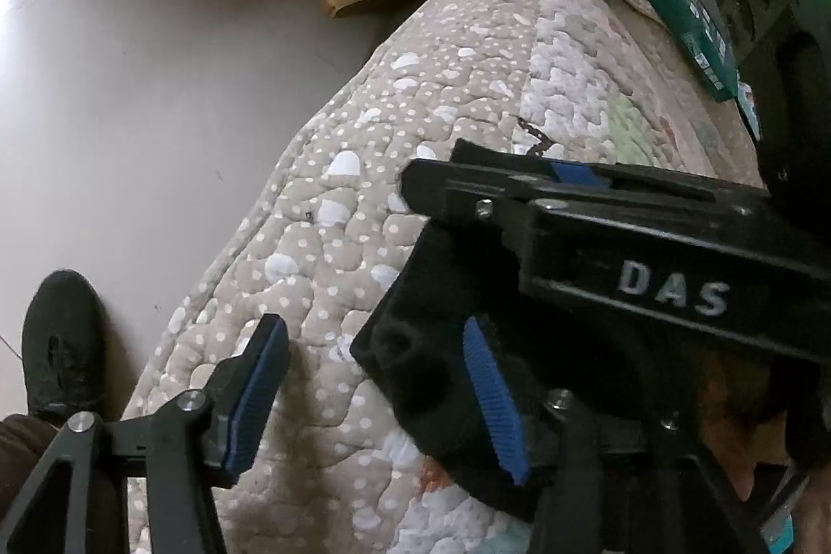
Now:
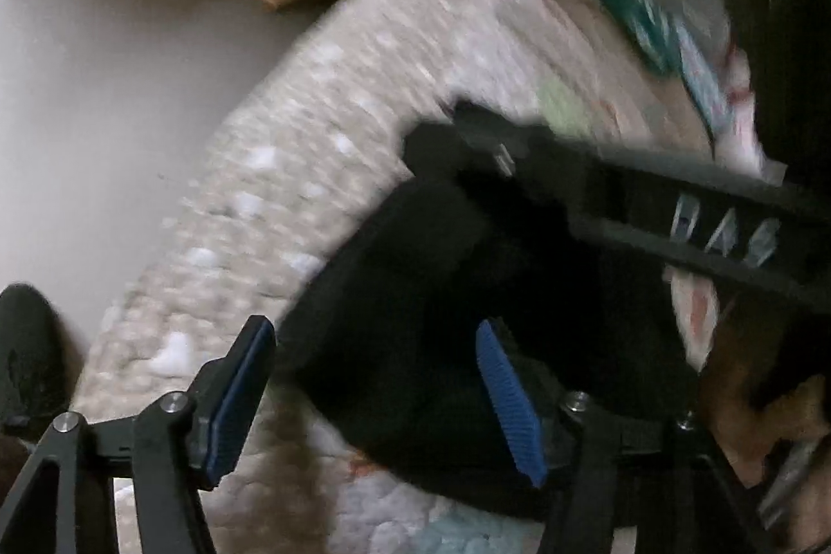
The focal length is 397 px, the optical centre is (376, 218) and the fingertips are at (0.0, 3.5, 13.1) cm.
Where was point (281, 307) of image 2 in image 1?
[361, 318]
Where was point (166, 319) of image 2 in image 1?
[242, 325]
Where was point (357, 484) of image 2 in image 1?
[426, 499]
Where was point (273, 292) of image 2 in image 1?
[353, 303]
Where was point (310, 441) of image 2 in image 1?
[381, 455]
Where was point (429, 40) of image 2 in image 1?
[505, 54]
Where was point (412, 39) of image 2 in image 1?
[488, 52]
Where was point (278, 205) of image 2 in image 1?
[360, 214]
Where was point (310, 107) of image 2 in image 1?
[391, 116]
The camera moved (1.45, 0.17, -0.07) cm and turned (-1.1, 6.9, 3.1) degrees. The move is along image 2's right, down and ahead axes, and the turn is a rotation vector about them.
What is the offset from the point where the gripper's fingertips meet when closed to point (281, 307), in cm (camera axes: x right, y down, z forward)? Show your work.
Same point in image 1: (361, 318)
Lens distortion: too large to triangulate
Estimated depth ≈ 13.6 cm
Right of the camera ≈ -3.4 cm
Down from the camera ≈ 3.2 cm
Offset = (right, down, depth) - fingertips = (-3.4, 3.2, 13.6) - (0.0, 3.5, 13.1) = (-3.4, -0.3, 0.5) cm
Would the fingertips close on that exact spot? maybe
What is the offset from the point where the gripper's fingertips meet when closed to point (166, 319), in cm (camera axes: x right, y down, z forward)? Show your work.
Same point in image 1: (242, 325)
Lens distortion: too large to triangulate
Estimated depth ≈ 12.9 cm
Right of the camera ≈ -7.8 cm
Down from the camera ≈ 3.8 cm
Offset = (right, down, depth) - fingertips = (-7.8, 3.8, 12.9) - (0.0, 3.5, 13.1) = (-7.8, 0.3, -0.2) cm
Would the fingertips close on that exact spot? no
